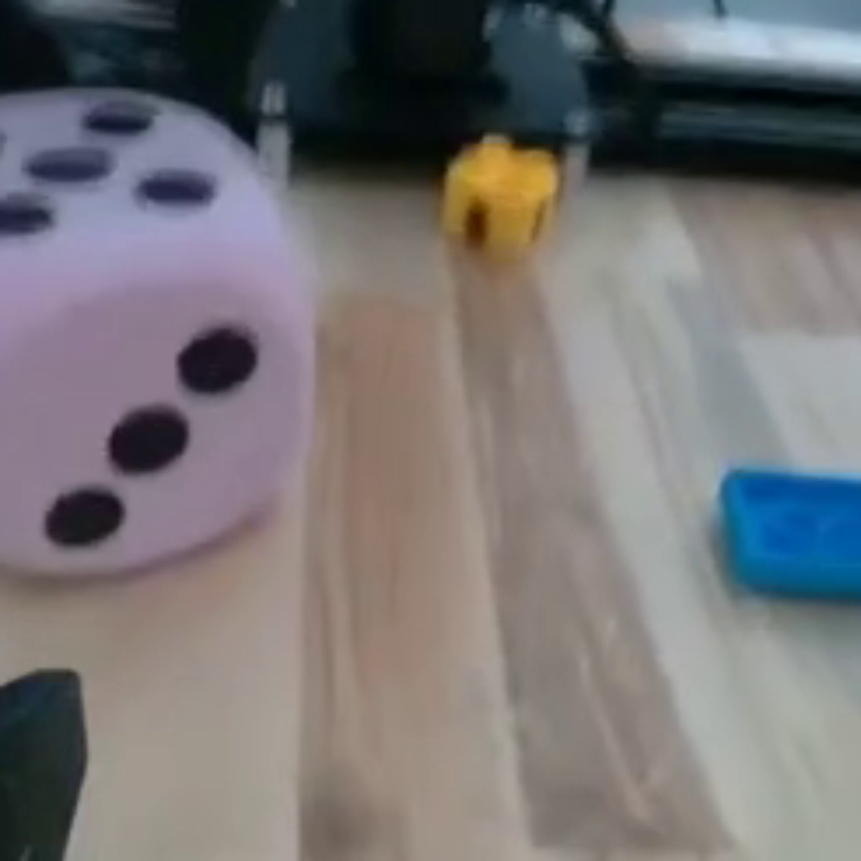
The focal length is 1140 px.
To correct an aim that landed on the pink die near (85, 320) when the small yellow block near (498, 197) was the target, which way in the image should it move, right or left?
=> right
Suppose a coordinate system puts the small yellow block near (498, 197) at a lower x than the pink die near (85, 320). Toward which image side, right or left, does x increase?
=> left
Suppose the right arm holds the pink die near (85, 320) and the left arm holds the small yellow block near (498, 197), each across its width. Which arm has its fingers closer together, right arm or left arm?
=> left arm
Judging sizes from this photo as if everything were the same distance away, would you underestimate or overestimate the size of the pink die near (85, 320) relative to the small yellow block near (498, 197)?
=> overestimate
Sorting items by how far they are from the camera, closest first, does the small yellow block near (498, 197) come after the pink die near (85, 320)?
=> yes
